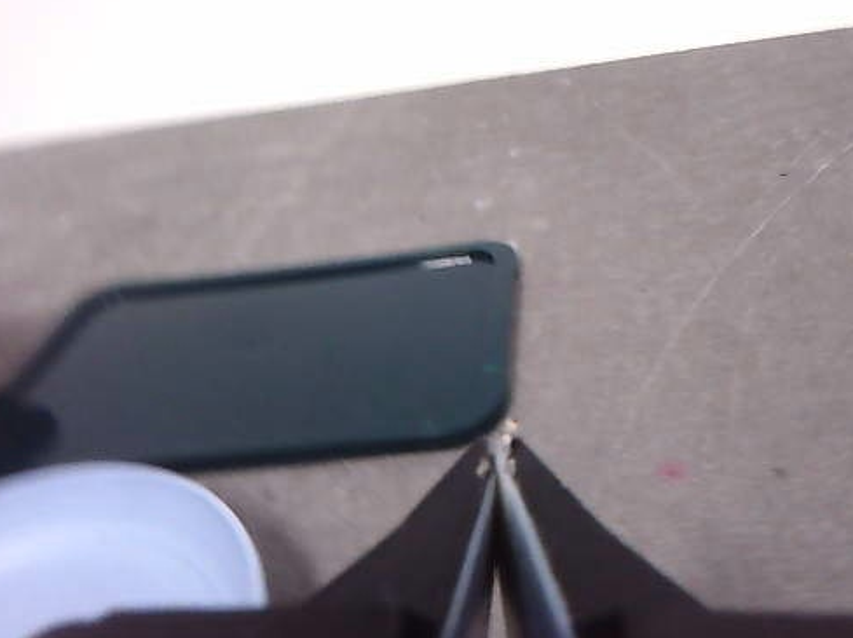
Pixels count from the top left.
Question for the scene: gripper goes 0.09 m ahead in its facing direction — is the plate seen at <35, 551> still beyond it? yep
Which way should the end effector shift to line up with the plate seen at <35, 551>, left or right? From what I can see, left.
